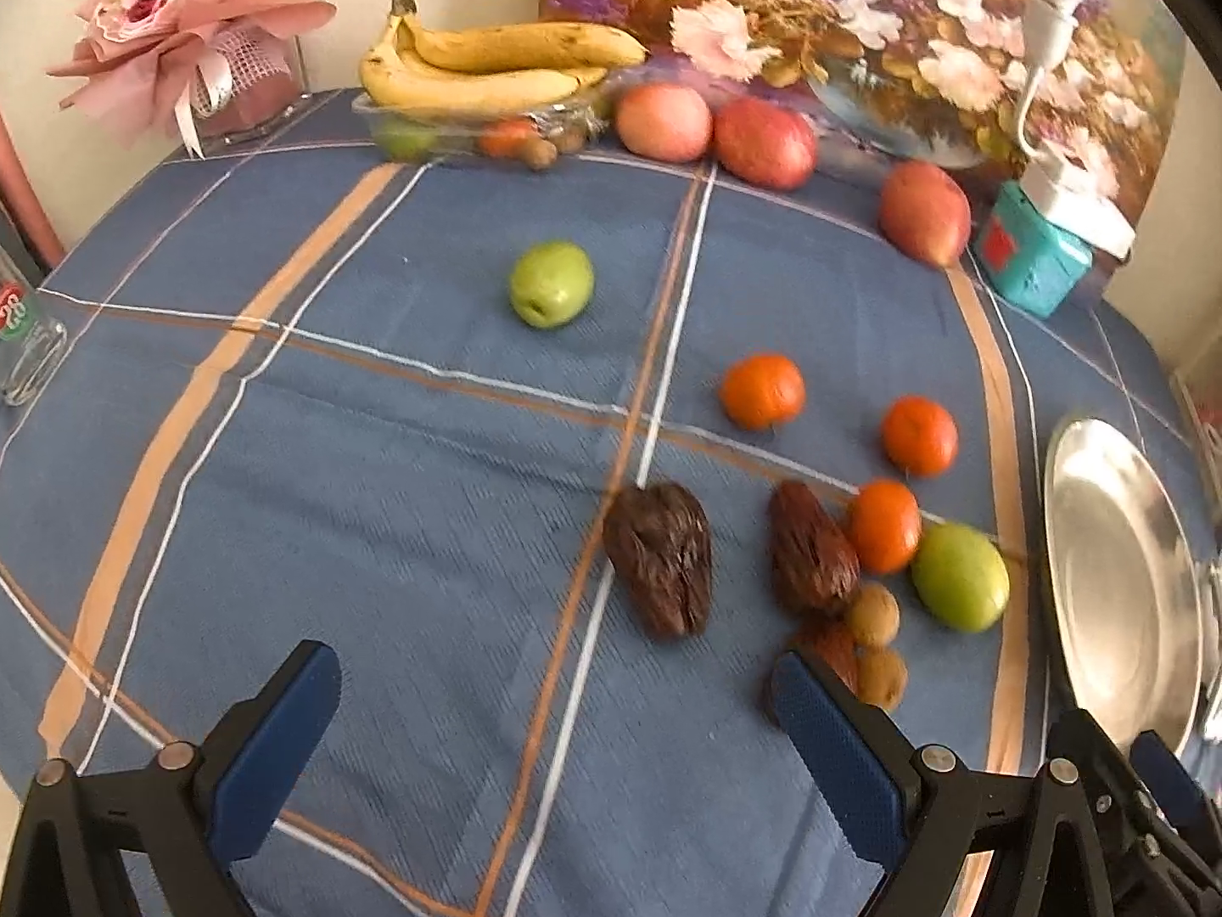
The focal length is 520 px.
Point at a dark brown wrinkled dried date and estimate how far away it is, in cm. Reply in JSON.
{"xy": [658, 539], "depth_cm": 16.9}
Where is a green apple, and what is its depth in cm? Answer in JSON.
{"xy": [554, 278], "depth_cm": 22.7}
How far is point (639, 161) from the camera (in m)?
0.325
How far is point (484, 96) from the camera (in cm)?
27.4
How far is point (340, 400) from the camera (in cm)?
22.9
